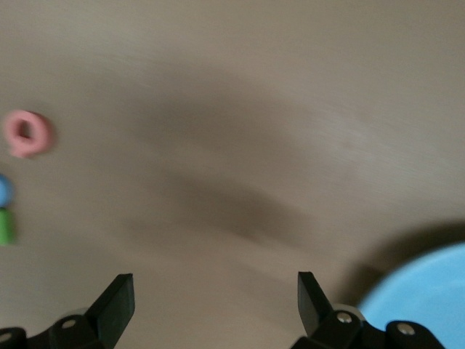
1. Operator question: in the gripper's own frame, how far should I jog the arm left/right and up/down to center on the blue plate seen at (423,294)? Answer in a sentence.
To center the blue plate seen at (423,294) on the tool axis, the gripper moves 5.5 inches right and 0.9 inches down.
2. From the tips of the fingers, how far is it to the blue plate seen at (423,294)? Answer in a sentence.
The blue plate is located 5.7 inches from the end effector's fingertips.
